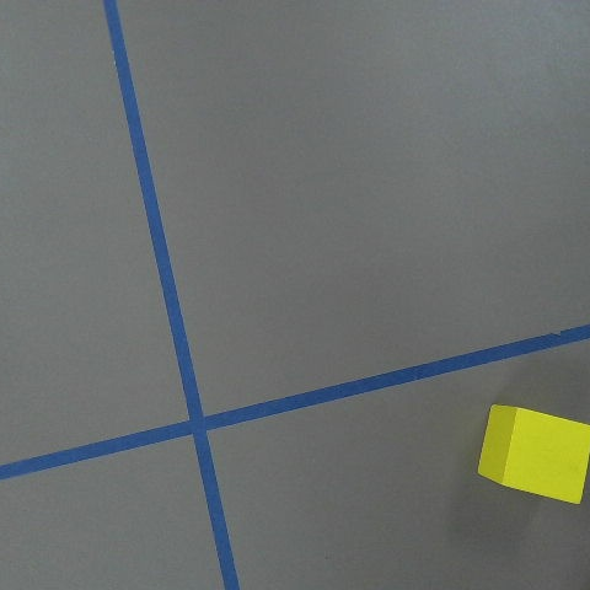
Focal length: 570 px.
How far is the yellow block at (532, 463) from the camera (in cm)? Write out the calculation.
Real size ≈ 4.9 cm
Opposite edges: (526, 491), (545, 415)
Apparent size = sqrt((545 - 526)^2 + (491 - 415)^2) = 78 px
Distance from the camera = focal length * real size / apparent size = 570 * 4.9 / 78 = 35.8 cm
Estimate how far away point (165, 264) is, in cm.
42.6
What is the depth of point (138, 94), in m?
0.44
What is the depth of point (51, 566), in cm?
40.1
